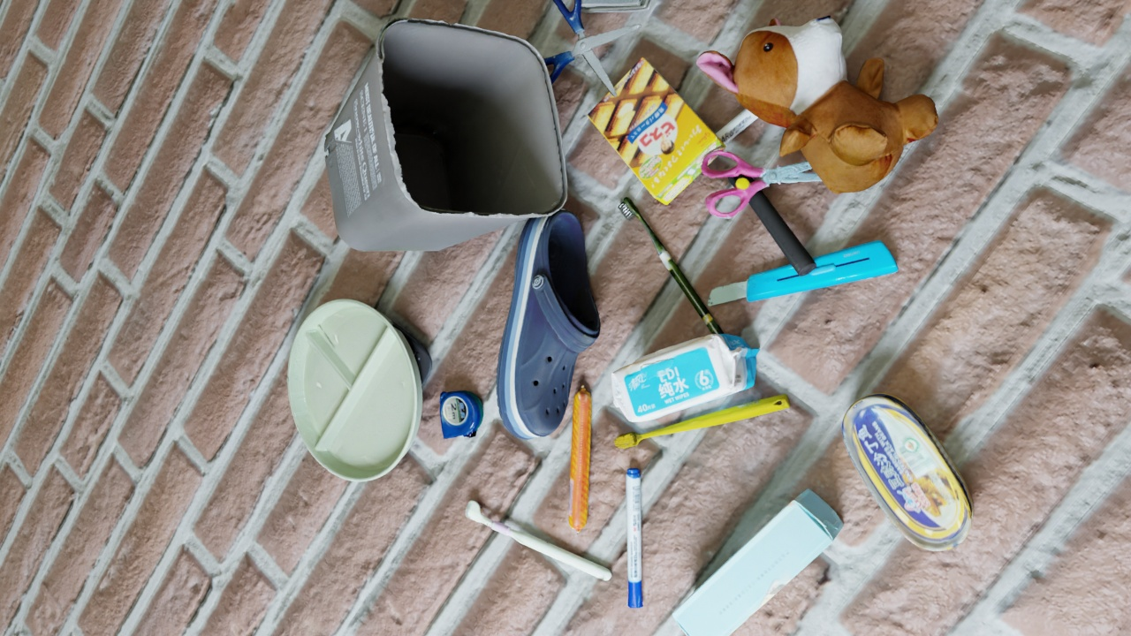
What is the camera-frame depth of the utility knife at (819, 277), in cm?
80.1
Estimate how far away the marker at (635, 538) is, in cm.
86.5
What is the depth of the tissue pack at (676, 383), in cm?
81.0
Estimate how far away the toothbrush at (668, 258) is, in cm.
86.3
